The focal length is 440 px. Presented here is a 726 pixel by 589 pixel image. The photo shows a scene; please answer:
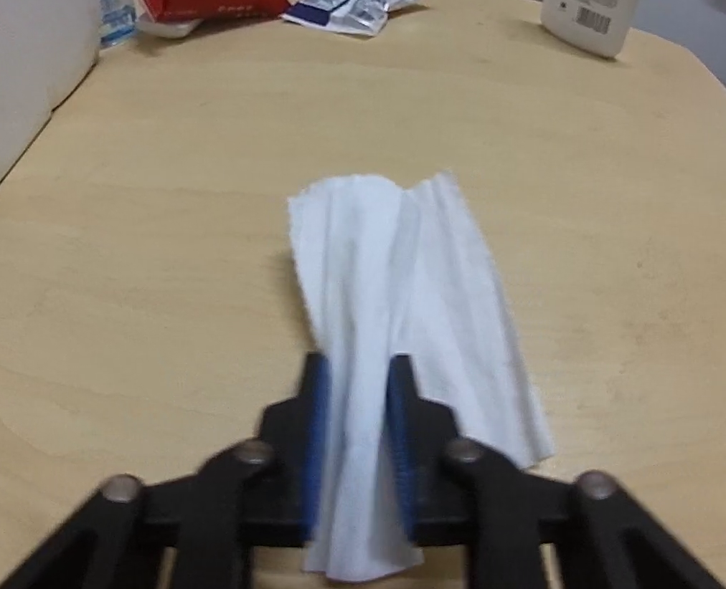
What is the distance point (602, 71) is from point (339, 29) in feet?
0.682

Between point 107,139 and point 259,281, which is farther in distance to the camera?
point 107,139

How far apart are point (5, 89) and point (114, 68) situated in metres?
0.104

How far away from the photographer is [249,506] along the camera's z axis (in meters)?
0.071

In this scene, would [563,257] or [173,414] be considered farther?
[563,257]

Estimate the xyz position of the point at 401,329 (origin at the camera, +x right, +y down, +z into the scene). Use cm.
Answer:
(1.1, 1.0, 12.8)

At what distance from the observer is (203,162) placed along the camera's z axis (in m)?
0.190

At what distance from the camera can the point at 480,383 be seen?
0.126 metres

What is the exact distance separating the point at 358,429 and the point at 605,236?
0.140 metres

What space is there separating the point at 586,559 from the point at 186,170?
0.668 ft

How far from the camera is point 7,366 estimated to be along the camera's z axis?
0.412 ft

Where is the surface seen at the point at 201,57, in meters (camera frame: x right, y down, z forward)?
(-0.112, -0.161, 0.255)

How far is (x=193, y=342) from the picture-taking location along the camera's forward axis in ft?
0.456

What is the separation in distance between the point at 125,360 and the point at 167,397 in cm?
2.2

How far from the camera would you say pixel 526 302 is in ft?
0.502

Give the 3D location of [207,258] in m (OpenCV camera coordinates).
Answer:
(-0.059, -0.013, 0.159)

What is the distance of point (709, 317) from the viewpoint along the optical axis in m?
0.151

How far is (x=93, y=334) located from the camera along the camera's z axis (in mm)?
137

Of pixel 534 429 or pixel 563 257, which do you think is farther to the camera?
pixel 563 257

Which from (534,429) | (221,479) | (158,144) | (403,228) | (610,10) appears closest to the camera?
(221,479)

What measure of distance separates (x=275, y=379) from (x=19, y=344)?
106 mm

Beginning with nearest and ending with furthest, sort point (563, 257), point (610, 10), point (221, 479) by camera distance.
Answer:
point (221, 479), point (563, 257), point (610, 10)

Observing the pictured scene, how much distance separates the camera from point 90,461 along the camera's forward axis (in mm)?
112
